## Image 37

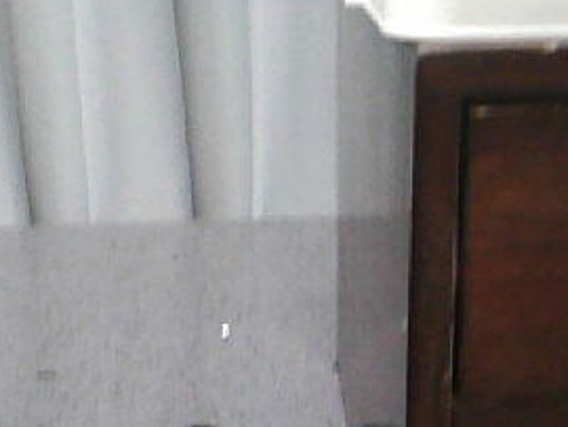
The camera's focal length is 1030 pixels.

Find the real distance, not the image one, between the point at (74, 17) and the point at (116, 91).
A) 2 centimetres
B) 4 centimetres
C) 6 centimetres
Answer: C
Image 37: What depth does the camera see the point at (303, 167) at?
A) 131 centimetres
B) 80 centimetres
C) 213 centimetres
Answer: B
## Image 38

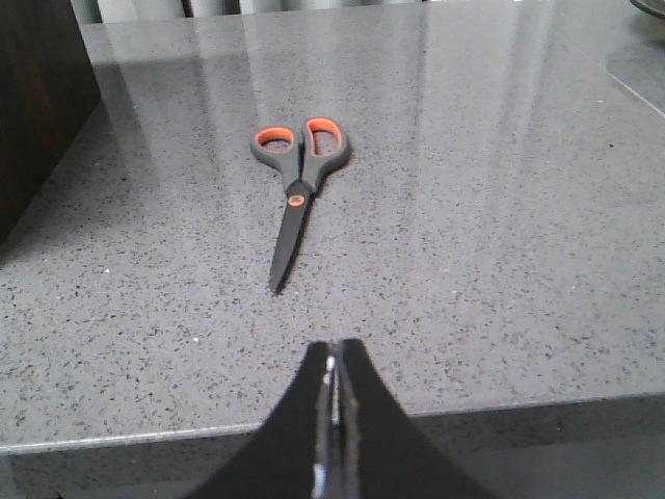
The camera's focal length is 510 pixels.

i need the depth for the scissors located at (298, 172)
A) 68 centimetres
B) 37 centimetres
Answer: B
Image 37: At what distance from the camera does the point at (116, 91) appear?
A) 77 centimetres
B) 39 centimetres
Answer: A
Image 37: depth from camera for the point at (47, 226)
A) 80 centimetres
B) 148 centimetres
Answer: A
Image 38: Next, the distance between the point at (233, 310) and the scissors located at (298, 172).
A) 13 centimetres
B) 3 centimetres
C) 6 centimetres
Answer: A
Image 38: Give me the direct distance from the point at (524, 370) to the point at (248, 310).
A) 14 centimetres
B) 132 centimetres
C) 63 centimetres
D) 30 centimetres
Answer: A
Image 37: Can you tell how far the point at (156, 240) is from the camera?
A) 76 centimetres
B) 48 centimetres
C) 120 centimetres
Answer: A
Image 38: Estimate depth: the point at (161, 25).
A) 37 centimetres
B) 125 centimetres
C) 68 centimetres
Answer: C
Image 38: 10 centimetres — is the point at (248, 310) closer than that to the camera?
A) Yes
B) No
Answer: B
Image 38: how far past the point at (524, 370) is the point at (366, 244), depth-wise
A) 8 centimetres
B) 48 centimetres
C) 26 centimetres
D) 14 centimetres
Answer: A
